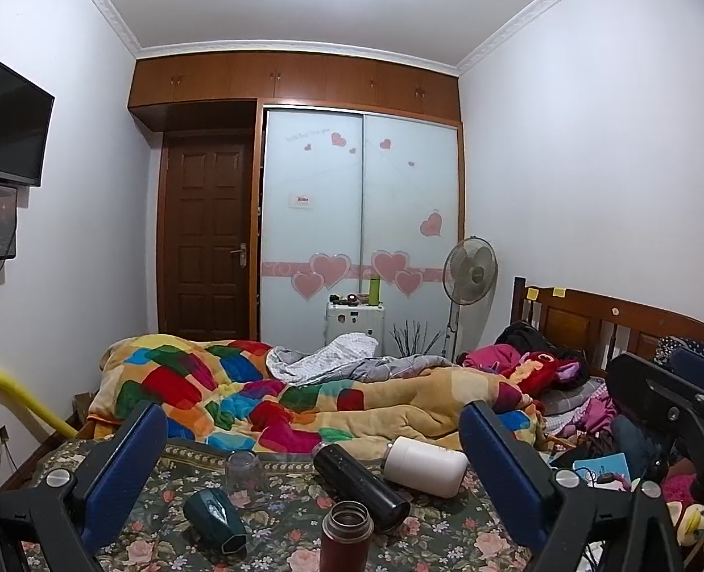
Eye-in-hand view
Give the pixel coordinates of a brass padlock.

I can't see the brass padlock here.

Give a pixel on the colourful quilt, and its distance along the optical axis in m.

<313, 399>, 1.01 meters

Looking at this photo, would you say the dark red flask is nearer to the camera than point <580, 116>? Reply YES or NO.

YES

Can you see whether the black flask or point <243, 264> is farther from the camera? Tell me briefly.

It's point <243, 264>.

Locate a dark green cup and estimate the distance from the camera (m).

<215, 521>, 0.35 meters

